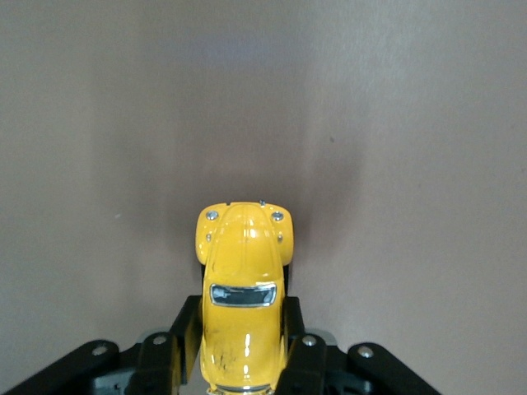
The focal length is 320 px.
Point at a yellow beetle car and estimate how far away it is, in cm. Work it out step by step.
Position in the image: (244, 239)
Edges: (202, 298), (283, 298)
Apparent size = 283 - 202 = 81 px
True size ~ 3.5 cm
Depth = focal length * true size / apparent size = 320 * 3.5 / 81 = 13.8 cm
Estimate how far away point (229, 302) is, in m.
0.136
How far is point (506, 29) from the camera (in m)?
0.142
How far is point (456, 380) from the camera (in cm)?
17.2
